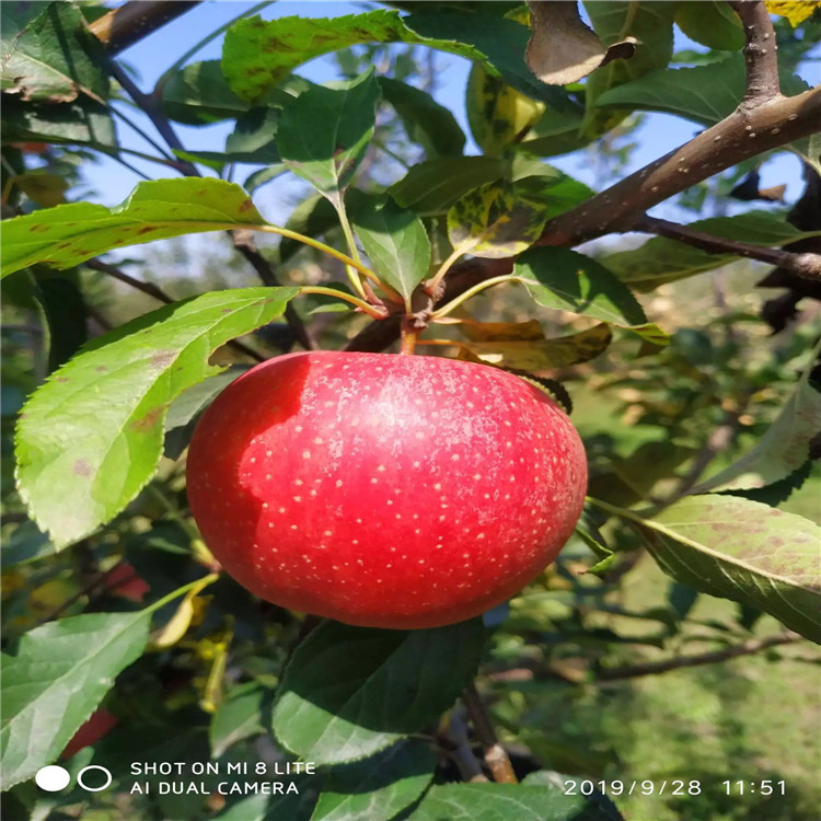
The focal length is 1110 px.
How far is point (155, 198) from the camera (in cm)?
21.7
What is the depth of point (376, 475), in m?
0.220
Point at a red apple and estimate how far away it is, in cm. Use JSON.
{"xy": [385, 486], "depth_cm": 22.0}
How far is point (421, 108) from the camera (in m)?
0.298
